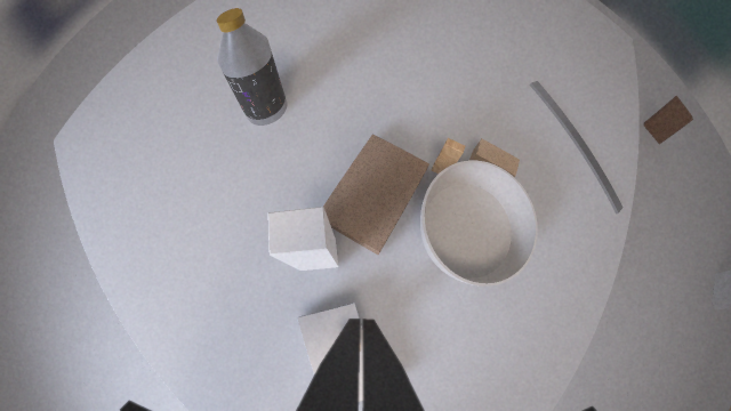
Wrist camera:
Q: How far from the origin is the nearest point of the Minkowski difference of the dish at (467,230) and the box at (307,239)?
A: 9.3 centimeters.
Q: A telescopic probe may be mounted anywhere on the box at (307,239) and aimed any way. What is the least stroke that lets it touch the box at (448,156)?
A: 15.3 centimeters.
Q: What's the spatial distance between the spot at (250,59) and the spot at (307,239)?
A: 21.5 centimeters.
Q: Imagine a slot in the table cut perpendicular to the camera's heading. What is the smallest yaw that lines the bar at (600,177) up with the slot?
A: 62°.
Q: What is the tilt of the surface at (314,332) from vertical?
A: 90°.
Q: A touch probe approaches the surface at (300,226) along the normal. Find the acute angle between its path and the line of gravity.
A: 0°.
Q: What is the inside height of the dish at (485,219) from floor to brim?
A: 4.5 centimeters.
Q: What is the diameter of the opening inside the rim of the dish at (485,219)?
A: 14.0 centimeters.
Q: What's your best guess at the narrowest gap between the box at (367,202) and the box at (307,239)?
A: 0.9 centimeters.
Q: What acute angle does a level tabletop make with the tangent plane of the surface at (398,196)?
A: 0°.
